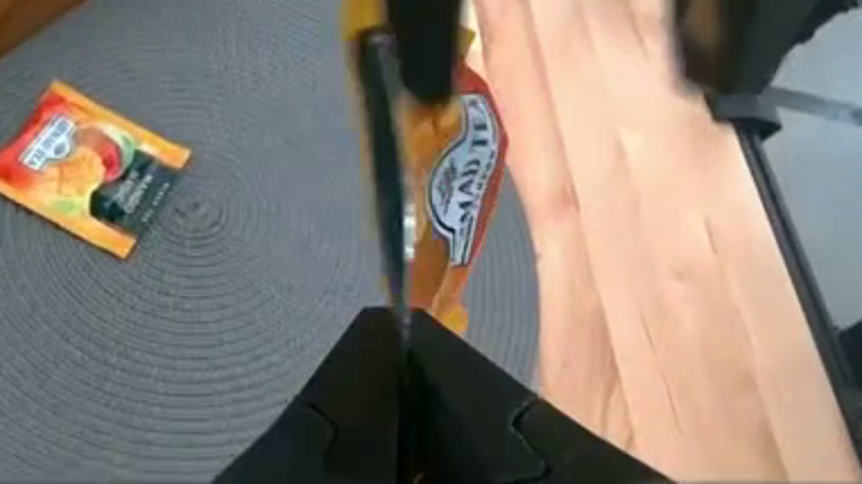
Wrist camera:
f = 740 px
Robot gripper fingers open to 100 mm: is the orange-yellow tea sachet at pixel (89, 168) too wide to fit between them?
no
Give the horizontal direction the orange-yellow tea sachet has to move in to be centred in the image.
right
